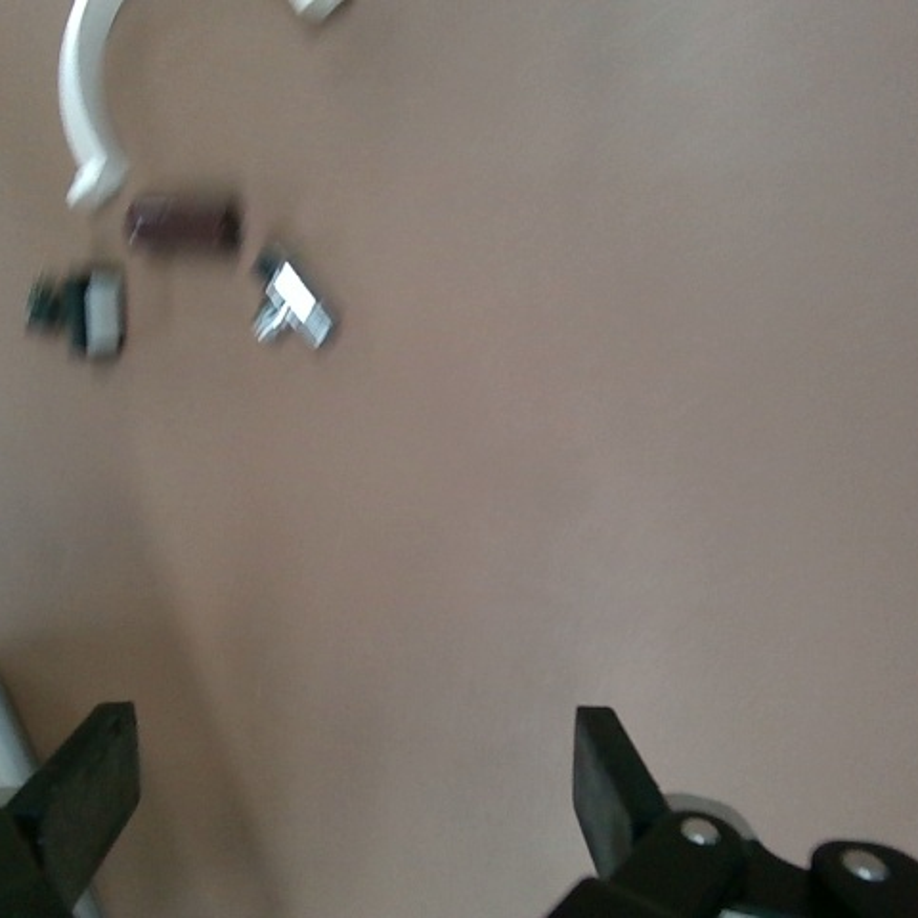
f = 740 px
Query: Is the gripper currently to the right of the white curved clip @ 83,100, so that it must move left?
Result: yes
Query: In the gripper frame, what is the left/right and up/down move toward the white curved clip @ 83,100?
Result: You'd move 0.174 m left and 0.250 m up.
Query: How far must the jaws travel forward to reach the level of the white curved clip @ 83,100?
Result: About 0.283 m, forward only.
